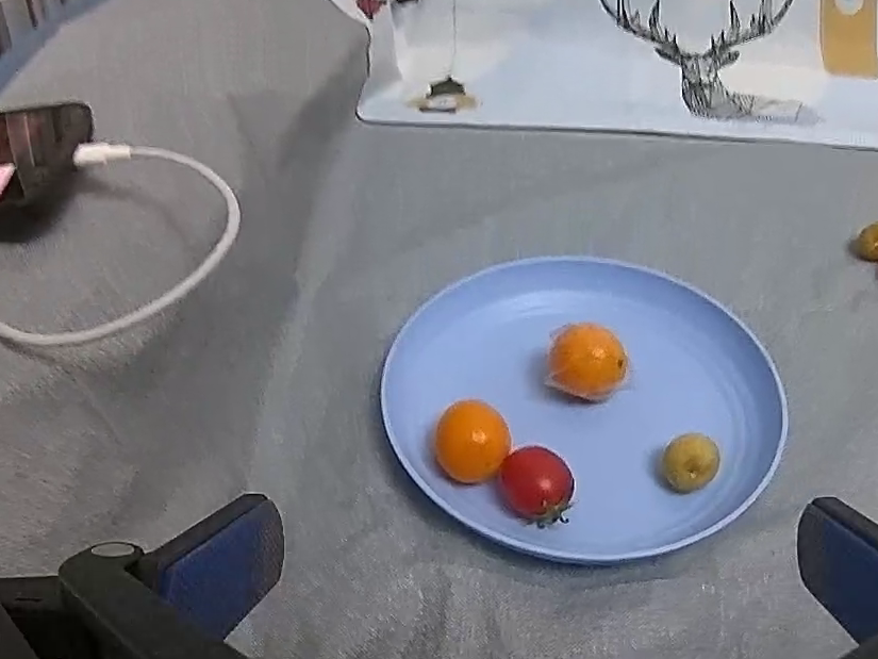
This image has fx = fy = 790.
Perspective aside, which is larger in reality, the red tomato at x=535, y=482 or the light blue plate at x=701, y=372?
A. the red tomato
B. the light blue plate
B
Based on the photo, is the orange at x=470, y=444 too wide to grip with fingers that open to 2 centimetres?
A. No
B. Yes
B
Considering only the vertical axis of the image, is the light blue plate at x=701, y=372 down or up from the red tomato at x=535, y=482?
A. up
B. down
A
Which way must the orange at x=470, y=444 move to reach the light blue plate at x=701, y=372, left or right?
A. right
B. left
A
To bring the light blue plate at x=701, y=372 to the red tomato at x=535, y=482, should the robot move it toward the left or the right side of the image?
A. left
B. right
A
